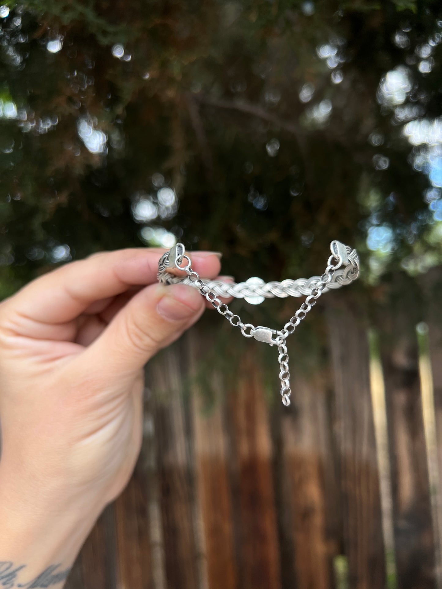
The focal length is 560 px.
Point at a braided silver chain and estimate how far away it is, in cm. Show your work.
Pixel: (267, 290)
Opposite edges: (159, 280), (352, 281)
Size in pixels = √((352 - 159)² + (281 - 280)²) = 193 px
Real size ≈ 6.2 cm
Distance from the camera = focal length · real size / size in pixels = 560 · 6.2 / 193 = 18.0 cm
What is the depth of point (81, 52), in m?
0.203
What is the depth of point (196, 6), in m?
0.211
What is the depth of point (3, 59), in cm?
20.0
